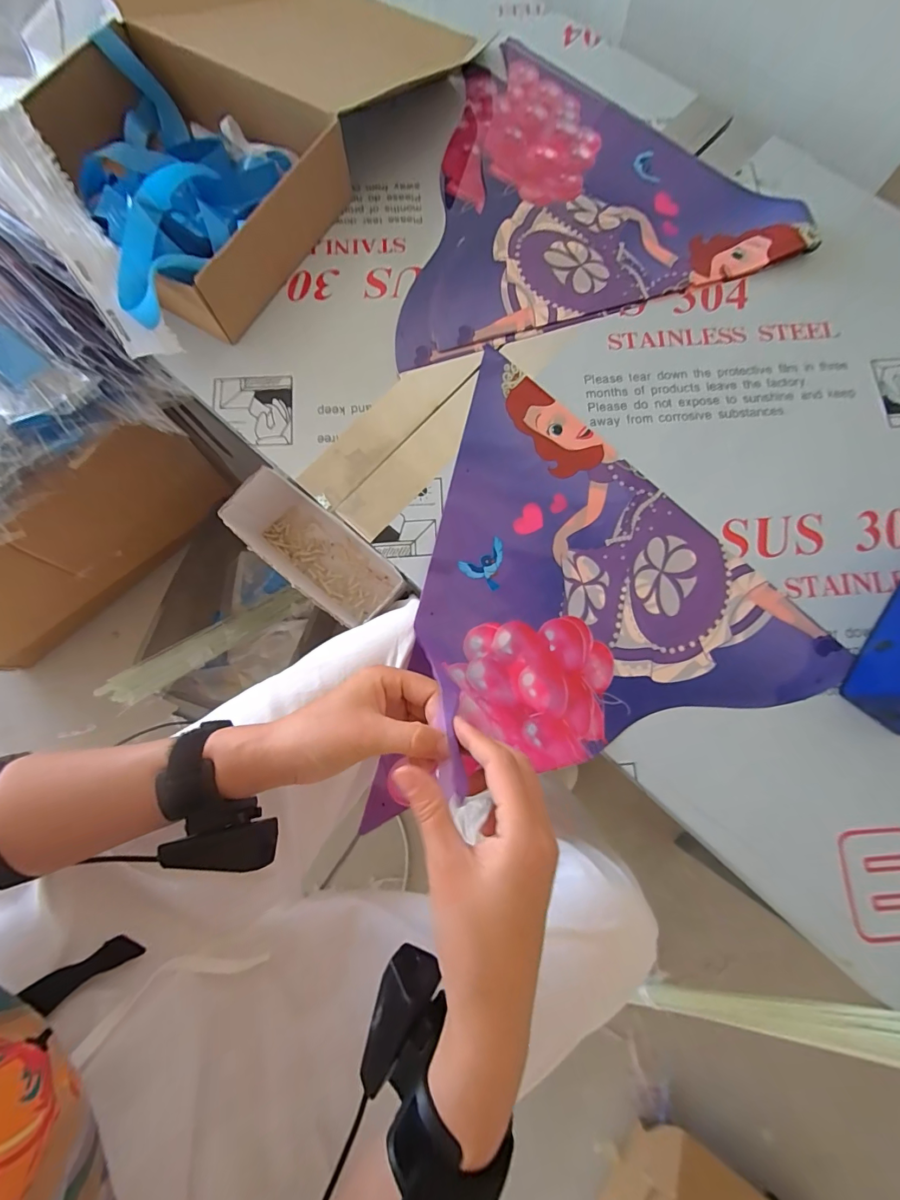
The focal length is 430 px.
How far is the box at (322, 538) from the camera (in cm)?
52.0
